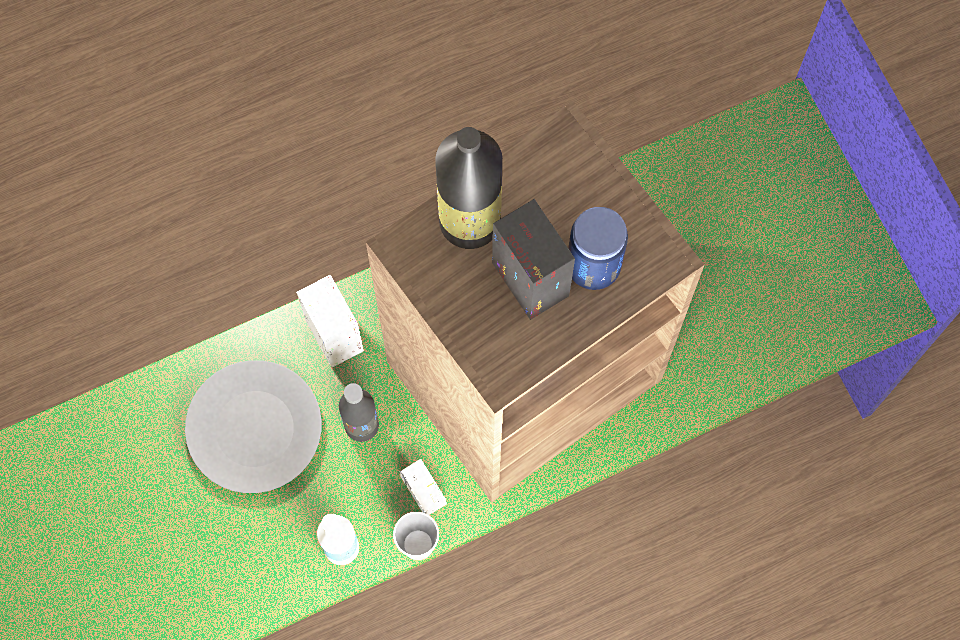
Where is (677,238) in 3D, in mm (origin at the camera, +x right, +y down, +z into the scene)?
(280, -116, 2658)

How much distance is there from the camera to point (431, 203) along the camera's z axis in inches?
105.23

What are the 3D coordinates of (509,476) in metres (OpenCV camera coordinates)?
(0.051, 0.268, 3.210)

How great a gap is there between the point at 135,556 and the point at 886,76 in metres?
2.037

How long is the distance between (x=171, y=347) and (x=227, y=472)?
2.810 feet

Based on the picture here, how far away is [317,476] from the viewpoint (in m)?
3.224

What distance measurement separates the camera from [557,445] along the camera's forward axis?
322.5 cm

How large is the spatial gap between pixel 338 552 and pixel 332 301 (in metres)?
0.417

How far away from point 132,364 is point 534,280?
175.0 centimetres

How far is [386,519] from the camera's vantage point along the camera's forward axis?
3203mm

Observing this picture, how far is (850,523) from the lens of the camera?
390.7 centimetres

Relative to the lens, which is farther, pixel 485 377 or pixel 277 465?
pixel 277 465

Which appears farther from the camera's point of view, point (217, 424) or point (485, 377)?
point (217, 424)

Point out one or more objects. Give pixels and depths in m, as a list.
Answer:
- jar (597, 247): 2.502 m

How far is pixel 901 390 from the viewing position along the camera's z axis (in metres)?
3.988

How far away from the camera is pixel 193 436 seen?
3223mm

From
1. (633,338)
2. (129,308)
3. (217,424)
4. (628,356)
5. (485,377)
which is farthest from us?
(129,308)

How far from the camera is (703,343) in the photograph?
3291 mm
